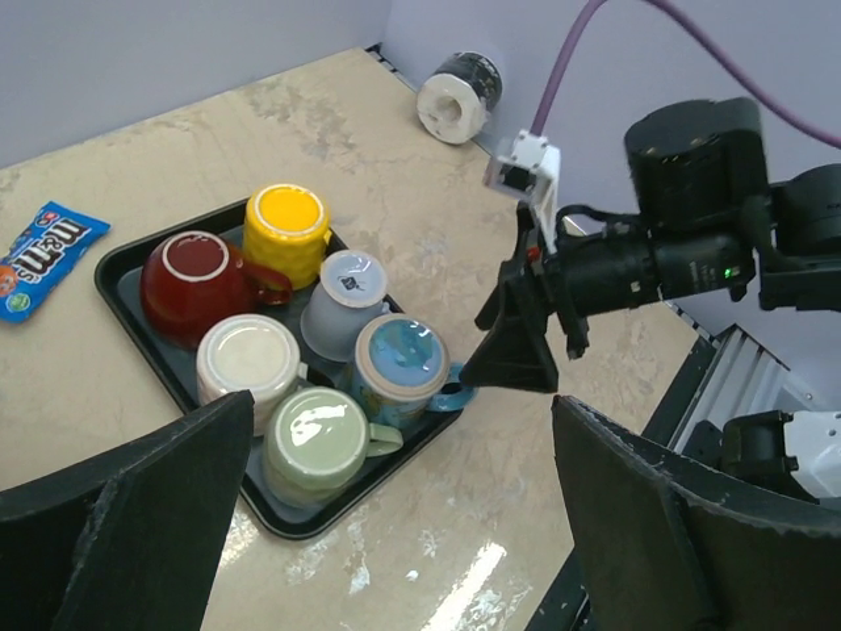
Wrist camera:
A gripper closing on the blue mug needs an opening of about 0.089 m.
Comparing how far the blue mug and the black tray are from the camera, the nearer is the blue mug.
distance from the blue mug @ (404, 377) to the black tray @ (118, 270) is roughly 0.320 m
